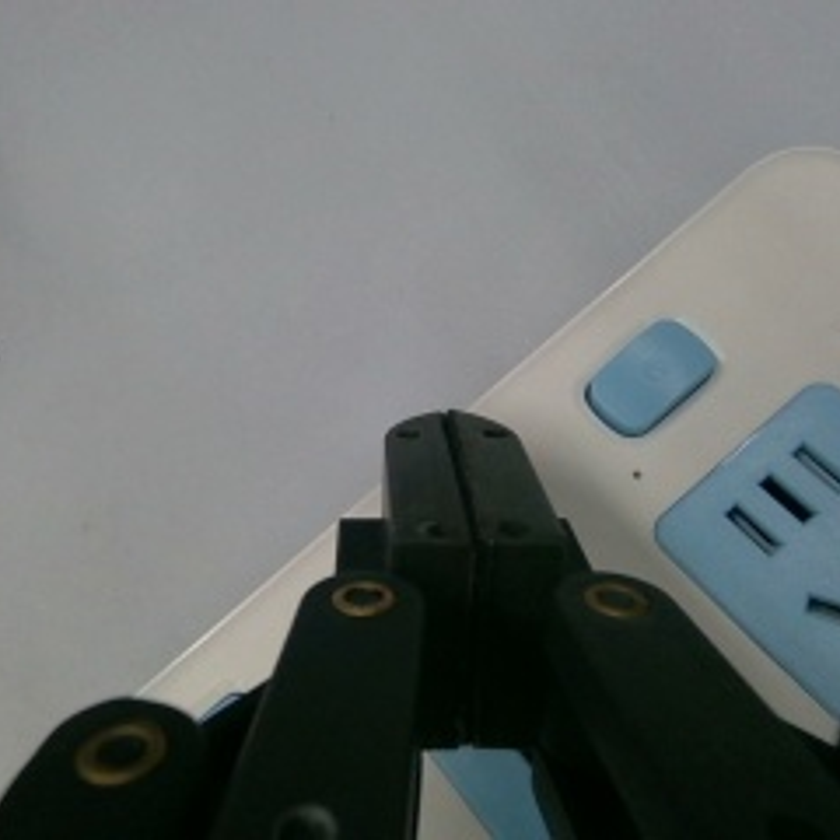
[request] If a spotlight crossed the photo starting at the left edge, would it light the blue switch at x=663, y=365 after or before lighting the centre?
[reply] After
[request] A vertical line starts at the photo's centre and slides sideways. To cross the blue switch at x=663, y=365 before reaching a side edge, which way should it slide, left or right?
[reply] Right
